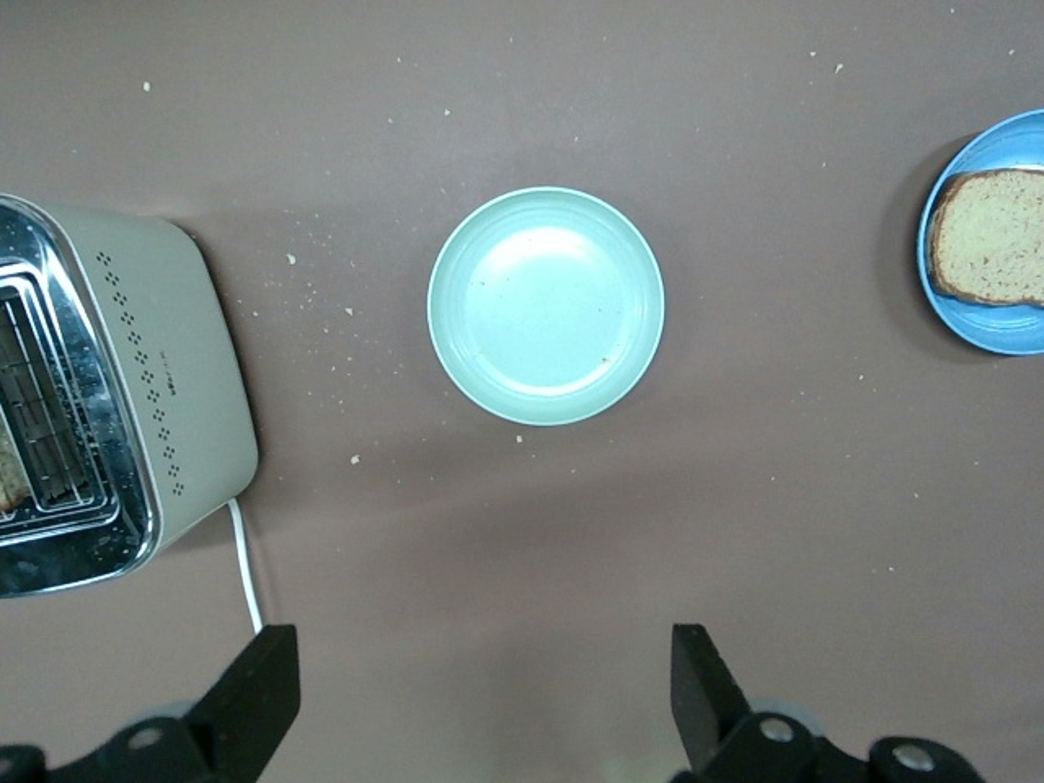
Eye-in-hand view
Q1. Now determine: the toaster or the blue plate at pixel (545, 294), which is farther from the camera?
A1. the blue plate

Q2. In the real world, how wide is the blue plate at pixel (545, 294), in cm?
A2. 19.8 cm

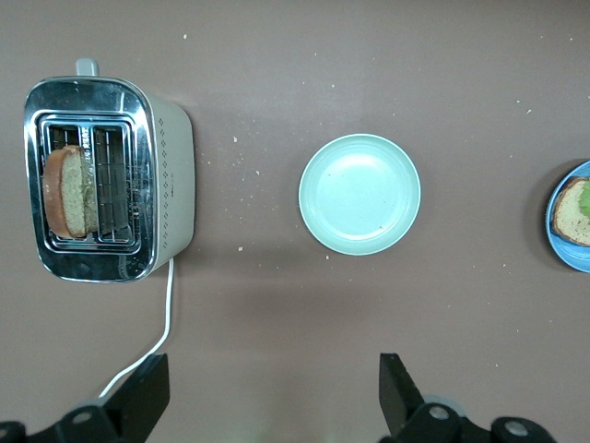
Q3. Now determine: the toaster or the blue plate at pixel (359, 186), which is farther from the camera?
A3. the blue plate

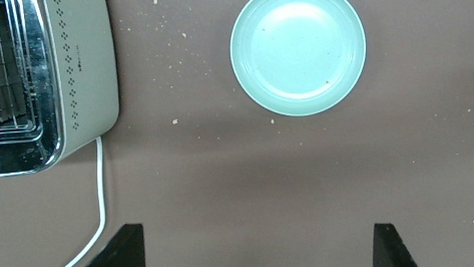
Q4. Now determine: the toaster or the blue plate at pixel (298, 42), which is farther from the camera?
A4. the blue plate

